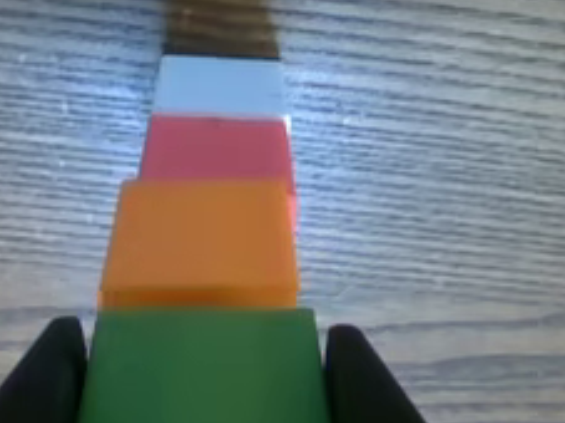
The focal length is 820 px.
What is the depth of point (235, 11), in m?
0.170
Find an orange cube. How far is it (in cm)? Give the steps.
Position in the image: (202, 235)
Edges: (110, 243), (292, 243)
Apparent size = 292 - 110 = 182 px
Actual size ≈ 2.3 cm
Depth = focal length · actual size / apparent size = 820 · 2.3 / 182 = 10.4 cm
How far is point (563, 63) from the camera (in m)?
0.174
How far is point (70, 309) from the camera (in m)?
0.202
